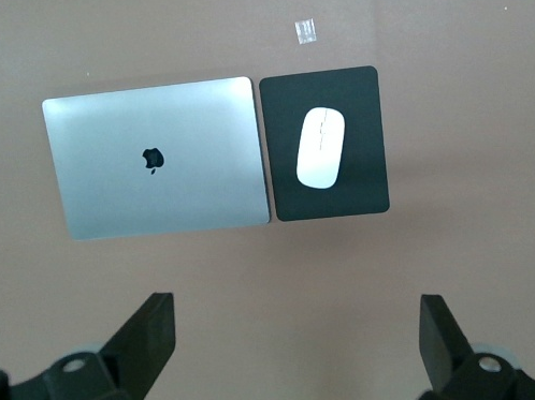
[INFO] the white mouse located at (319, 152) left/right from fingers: 0.003 m right
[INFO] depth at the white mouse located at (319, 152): 0.581 m
